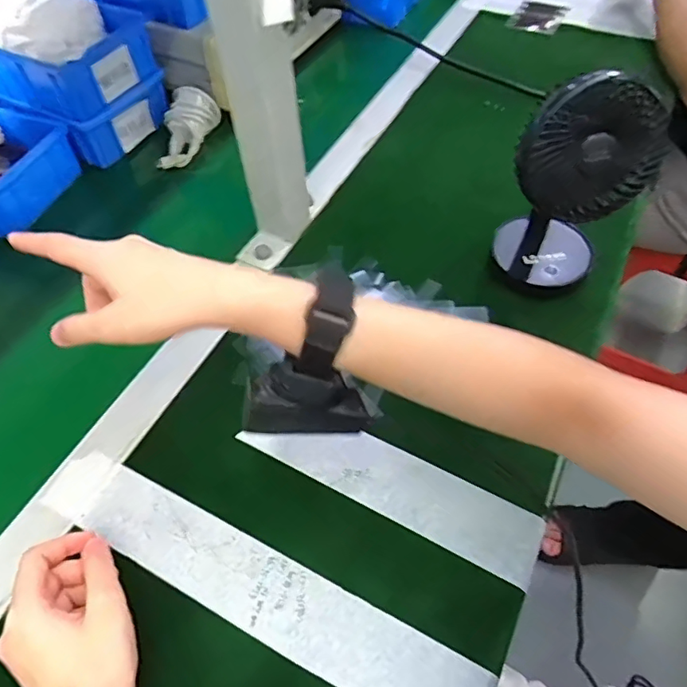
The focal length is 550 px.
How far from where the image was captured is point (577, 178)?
0.41 meters

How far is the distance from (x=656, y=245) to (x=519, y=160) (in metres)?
0.76

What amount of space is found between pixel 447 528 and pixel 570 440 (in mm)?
119

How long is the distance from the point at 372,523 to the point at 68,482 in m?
0.23

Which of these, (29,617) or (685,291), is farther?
(685,291)

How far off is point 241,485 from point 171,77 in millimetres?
519

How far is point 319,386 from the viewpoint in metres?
0.30

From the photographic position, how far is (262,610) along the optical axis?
1.181 ft

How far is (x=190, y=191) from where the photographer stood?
70.9 centimetres

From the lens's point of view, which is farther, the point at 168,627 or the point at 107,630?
the point at 168,627

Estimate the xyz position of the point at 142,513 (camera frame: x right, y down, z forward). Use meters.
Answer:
(-0.147, 0.123, 0.399)

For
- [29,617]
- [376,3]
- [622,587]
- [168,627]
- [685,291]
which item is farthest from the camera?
[685,291]

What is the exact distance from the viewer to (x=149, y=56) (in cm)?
62.3

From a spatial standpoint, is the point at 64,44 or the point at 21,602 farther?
the point at 64,44

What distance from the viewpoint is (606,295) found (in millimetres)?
522

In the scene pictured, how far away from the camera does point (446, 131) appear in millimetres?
719

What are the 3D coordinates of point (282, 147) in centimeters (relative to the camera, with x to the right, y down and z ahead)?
(-5.3, -17.1, 47.6)

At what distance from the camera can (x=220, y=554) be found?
0.38 meters

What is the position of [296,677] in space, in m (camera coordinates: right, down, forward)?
(-0.029, 0.205, 0.337)

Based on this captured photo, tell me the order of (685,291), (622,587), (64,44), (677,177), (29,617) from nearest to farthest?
(29,617), (64,44), (677,177), (622,587), (685,291)

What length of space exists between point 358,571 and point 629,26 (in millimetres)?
939

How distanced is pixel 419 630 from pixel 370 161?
0.47 metres

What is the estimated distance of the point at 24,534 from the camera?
393 mm
